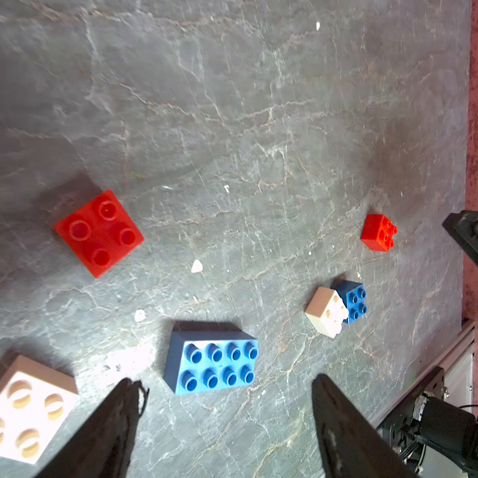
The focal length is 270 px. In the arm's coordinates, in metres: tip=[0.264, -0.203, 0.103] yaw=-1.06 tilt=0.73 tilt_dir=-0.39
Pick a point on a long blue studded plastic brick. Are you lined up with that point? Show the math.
Long blue studded plastic brick: at (212, 359)
Spot straight below the gripper: (140, 318)
Error right in the image ≈ 0.039 m
Error up in the image ≈ -0.026 m
Image right, in the arm's axes = (cos(yaw), sin(yaw)) = (cos(-1.06), sin(-1.06)) = (0.489, -0.872)
Image up, in the arm's axes = (-sin(yaw), cos(yaw)) = (0.872, 0.489)
Move = error right × image right + error up × image up = 0.039 × (0.489, -0.872) + (-0.026) × (0.872, 0.489) = (-0.004, -0.047) m
Target = tip + move = (0.264, -0.203) + (-0.004, -0.047) = (0.260, -0.250) m
Length of the move = √((-0.004)² + (-0.047)²) = 0.047 m
Lined up (within 0.02 m)? 0.047 ≥ 0.02, so no
